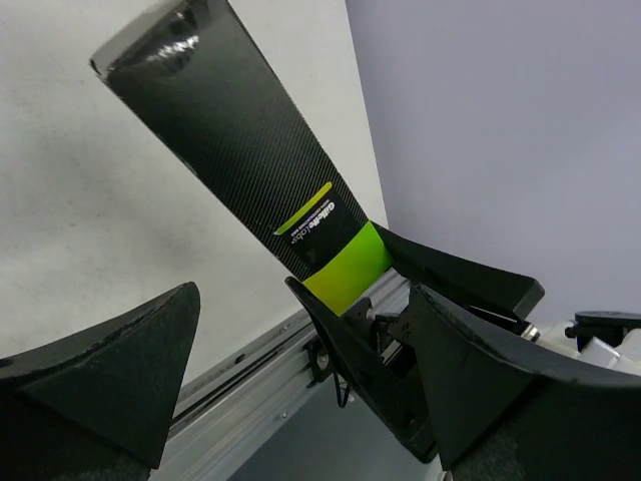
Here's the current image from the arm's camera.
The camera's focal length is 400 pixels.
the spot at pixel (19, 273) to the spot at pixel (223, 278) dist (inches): 8.1
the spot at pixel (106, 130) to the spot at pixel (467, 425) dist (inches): 15.5
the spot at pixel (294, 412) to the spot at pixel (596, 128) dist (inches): 26.3
